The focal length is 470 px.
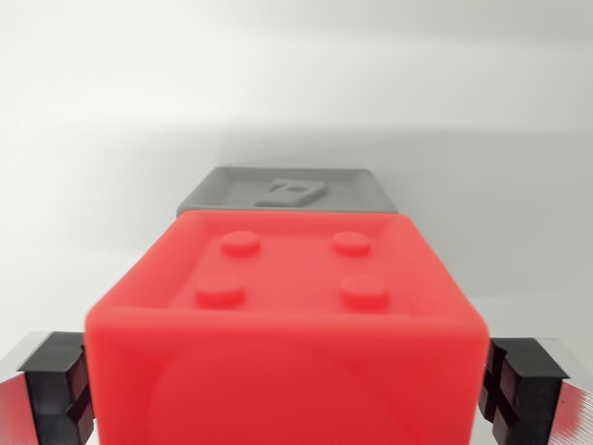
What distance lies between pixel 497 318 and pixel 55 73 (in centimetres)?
17.8

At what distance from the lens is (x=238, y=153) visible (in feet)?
0.528

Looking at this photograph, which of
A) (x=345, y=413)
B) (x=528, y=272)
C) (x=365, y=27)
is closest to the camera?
(x=345, y=413)

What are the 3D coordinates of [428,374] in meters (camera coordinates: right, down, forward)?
(0.017, 0.021, 0.065)

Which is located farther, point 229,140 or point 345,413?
point 229,140

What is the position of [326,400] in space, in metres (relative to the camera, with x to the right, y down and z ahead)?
(0.003, 0.025, 0.067)

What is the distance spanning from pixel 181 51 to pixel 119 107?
2.8cm

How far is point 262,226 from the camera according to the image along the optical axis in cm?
9.8

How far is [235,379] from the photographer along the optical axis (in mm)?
64

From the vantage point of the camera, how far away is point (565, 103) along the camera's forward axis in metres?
0.155

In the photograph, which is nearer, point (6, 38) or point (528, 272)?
point (6, 38)

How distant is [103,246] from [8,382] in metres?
0.093

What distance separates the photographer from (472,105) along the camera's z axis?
156mm

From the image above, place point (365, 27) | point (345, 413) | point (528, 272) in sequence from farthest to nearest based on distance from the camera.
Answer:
point (528, 272) > point (365, 27) > point (345, 413)

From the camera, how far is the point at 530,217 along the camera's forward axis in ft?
0.548

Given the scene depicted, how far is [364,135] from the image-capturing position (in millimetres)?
159

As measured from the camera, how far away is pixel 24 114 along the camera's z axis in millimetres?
158

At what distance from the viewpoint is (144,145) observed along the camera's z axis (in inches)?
6.31

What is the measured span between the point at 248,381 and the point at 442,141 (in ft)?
0.395

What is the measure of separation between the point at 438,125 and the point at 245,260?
10.1cm

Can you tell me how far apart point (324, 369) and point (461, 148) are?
11.7 cm

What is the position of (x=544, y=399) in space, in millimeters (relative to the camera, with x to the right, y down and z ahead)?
(46, 33, 90)

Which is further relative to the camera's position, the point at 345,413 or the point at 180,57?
the point at 180,57
